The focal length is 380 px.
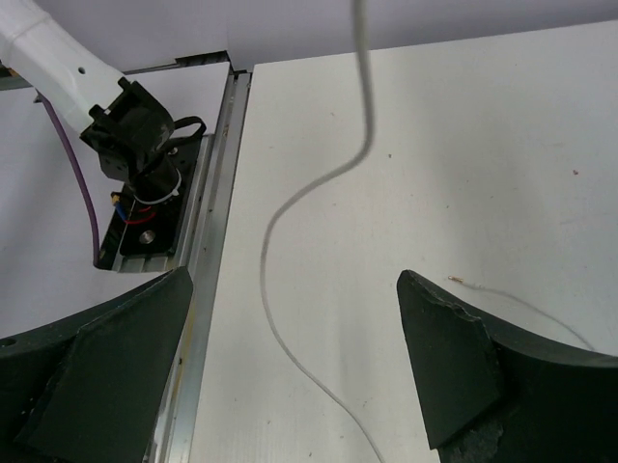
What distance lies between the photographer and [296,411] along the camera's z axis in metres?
0.337

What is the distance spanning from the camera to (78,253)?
1.565 feet

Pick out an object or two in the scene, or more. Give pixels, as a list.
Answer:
- cable (317, 182)

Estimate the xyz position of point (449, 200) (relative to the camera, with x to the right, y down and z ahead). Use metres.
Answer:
(0.163, -0.043, 0.439)

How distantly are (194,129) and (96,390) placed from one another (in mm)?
549

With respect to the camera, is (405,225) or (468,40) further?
(468,40)

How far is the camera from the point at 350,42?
65.1 centimetres

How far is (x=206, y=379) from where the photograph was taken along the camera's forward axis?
363mm

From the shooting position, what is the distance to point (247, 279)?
0.419 m

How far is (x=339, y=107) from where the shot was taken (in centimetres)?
55.9

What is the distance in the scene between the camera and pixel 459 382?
9.0 cm

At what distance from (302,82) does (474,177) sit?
0.314m

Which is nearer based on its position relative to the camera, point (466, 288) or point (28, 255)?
point (466, 288)

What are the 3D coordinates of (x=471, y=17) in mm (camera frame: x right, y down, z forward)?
(265, -358, 610)

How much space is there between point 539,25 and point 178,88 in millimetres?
610

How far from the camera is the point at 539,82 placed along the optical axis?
1.730 feet

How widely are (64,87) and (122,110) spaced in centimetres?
5.2

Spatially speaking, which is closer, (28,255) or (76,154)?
(28,255)
